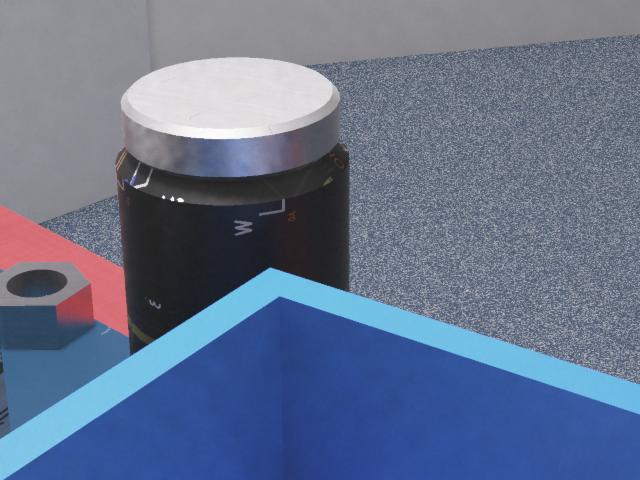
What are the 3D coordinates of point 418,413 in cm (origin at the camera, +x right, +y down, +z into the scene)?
(2.4, 4.2, 35.4)

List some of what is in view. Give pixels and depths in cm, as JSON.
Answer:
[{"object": "nut", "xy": [44, 305], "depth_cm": 48.5}]

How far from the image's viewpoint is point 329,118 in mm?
399

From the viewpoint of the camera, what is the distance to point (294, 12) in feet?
11.567

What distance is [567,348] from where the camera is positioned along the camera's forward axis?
7.701ft

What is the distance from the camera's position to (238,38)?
3.518m

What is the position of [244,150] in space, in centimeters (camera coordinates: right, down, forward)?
(-2.0, -2.4, 38.5)

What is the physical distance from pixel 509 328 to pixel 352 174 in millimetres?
687

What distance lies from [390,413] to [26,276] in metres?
0.193

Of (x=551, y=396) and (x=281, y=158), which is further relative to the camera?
(x=281, y=158)

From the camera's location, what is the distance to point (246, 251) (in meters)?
0.395

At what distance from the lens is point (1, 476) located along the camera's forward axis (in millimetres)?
298

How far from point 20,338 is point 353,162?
256.3 cm

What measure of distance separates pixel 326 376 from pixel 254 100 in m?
0.083

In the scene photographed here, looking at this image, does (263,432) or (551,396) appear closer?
(551,396)

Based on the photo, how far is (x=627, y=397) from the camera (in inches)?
12.72

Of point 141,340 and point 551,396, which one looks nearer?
point 551,396

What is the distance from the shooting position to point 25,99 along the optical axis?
2.665 meters
